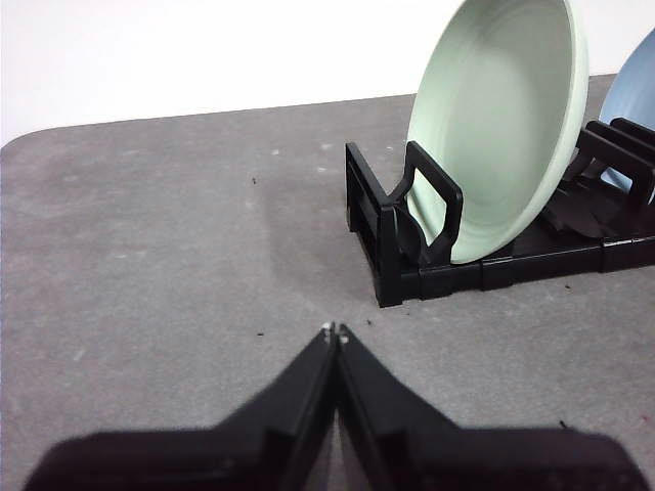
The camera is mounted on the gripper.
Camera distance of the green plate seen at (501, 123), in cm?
approximately 33.2 cm
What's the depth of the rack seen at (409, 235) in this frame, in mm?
approximately 352 mm
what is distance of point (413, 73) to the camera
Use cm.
approximately 75.9 cm
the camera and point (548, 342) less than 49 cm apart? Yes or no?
yes
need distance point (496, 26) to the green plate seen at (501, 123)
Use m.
approximately 0.074 m
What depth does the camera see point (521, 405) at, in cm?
approximately 25.1 cm
